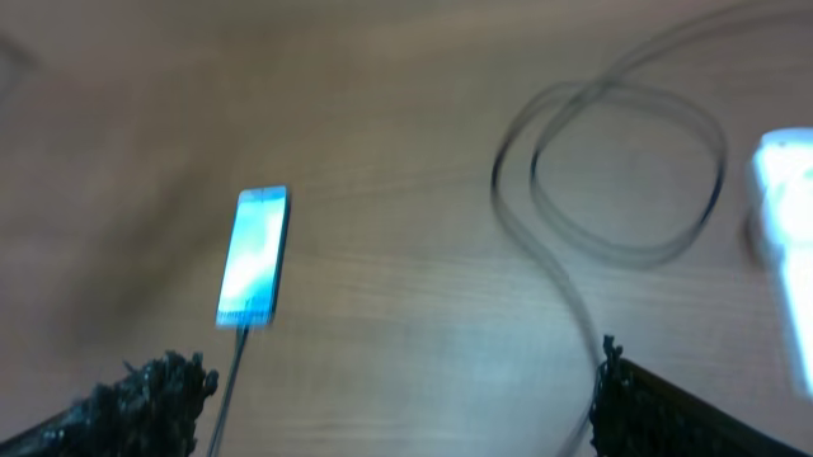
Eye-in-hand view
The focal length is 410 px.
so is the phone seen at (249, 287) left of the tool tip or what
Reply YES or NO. YES
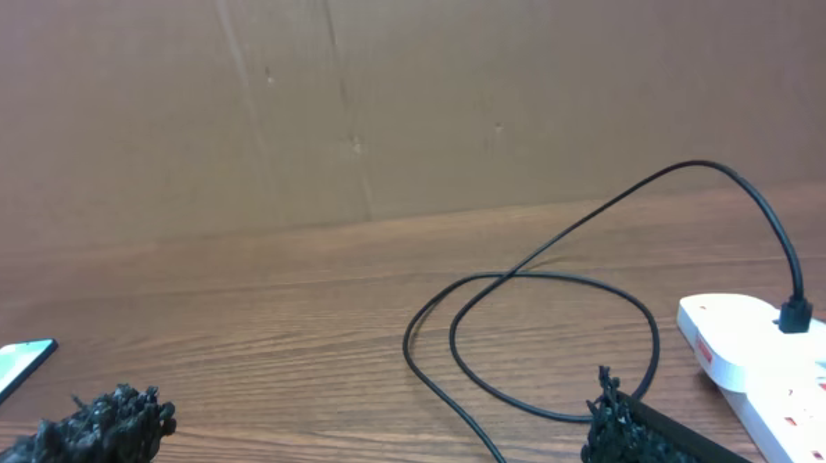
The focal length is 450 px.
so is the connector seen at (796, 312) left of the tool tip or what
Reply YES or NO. NO
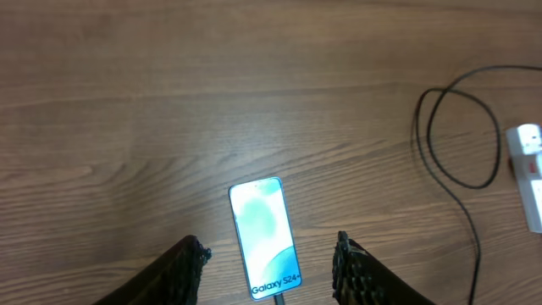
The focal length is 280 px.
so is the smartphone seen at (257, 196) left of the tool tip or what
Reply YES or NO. YES
